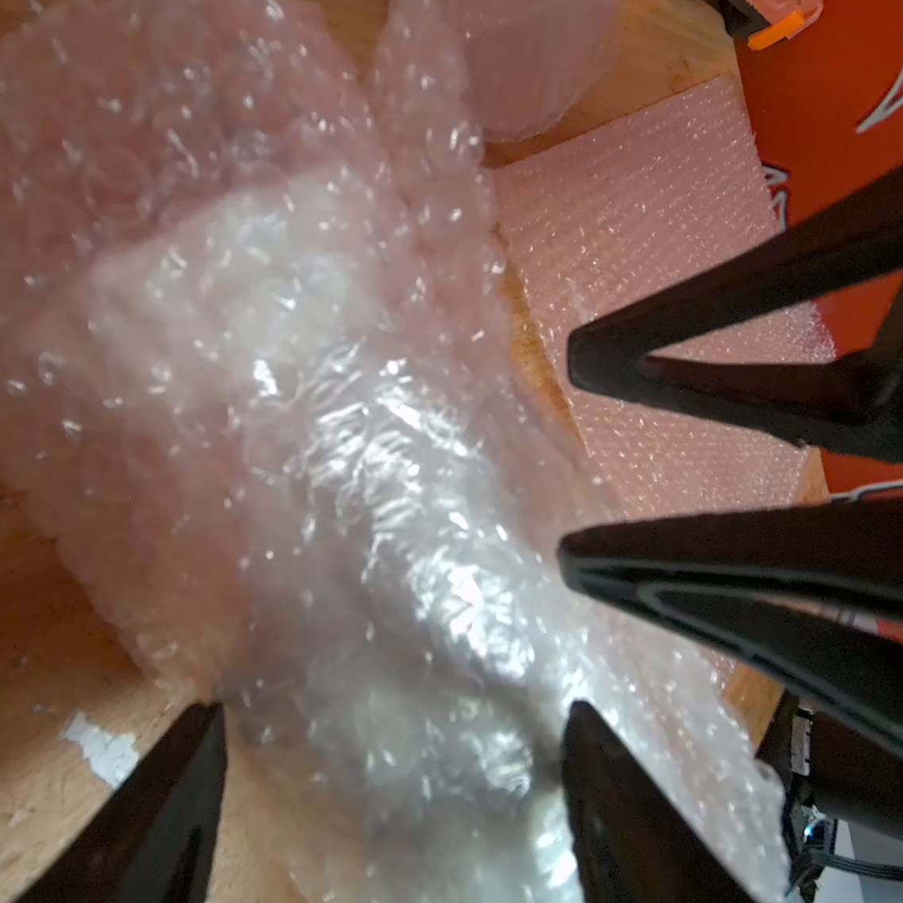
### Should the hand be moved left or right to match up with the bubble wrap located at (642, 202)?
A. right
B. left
A

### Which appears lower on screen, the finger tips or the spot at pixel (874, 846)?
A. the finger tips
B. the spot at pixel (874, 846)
B

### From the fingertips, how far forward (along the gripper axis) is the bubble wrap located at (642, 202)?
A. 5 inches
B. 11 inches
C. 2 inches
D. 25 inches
B

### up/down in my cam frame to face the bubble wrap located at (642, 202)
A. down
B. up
B

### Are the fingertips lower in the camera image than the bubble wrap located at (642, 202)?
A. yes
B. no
A

